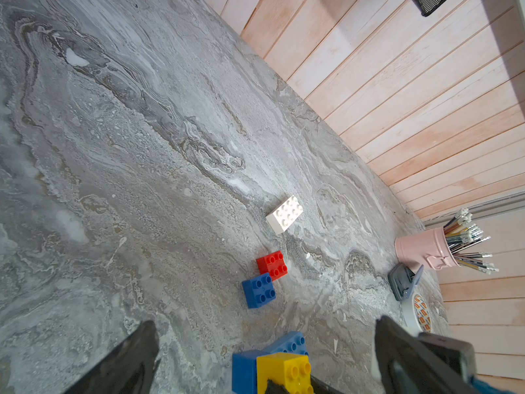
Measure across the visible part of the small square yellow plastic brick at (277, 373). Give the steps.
Real size ≈ 4.9 cm
Endpoints: (257, 373), (310, 373)
Size in the image = 310 − 257 = 53 px
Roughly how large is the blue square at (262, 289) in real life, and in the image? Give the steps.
Real size ≈ 3.5 cm
Endpoints: (245, 296), (273, 286)
Size in the image = √((273 − 245)² + (296 − 286)²) = 30 px
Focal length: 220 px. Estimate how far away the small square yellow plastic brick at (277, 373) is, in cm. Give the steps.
Depth = focal length × real size ÷ size in the image = 220 × 4.9 ÷ 53 = 20.3 cm
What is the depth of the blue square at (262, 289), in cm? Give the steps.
Depth = focal length × real size ÷ size in the image = 220 × 3.5 ÷ 30 = 25.7 cm
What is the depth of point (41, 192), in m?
0.188
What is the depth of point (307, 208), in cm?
40.7
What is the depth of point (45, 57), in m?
0.225
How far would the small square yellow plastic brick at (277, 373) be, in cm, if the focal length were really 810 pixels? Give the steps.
Depth = focal length × real size ÷ size in the image = 810 × 4.9 ÷ 53 = 74.9 cm
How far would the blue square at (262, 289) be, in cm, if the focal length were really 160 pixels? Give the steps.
Depth = focal length × real size ÷ size in the image = 160 × 3.5 ÷ 30 = 18.7 cm
